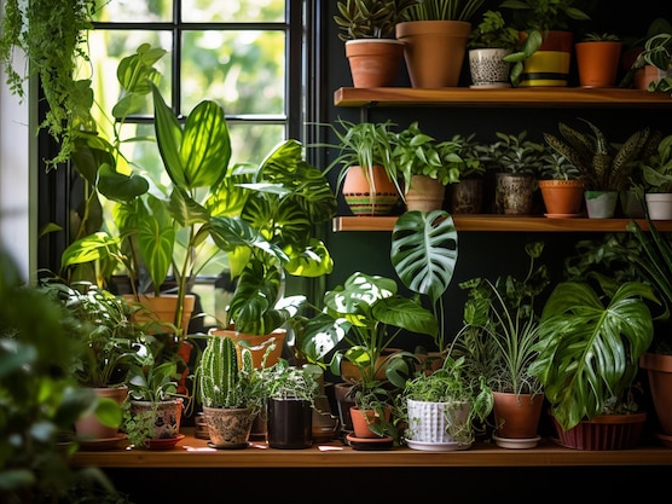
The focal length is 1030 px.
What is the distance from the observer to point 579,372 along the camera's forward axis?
3.06 meters

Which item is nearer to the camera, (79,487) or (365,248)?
(79,487)

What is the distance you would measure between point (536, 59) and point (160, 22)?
4.36ft

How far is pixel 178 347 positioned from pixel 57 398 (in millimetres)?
1886

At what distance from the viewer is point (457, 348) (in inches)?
141

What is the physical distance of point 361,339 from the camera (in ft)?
11.5

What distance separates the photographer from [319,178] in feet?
11.3

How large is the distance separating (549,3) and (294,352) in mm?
1455

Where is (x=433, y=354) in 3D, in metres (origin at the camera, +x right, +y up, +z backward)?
(0.32, -0.34, -3.41)

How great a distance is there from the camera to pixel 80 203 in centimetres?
359

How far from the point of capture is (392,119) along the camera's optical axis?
3.61 m

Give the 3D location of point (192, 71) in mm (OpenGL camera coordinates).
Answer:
(-514, 646, -3679)

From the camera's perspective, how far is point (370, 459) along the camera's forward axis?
123 inches

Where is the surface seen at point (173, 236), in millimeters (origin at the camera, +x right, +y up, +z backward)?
(-549, 53, -3460)

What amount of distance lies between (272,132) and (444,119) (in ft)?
2.03

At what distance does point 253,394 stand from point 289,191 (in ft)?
2.17

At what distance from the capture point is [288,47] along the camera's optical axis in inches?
146

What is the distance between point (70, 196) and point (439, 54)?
1364 mm

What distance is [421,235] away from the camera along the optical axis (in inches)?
128
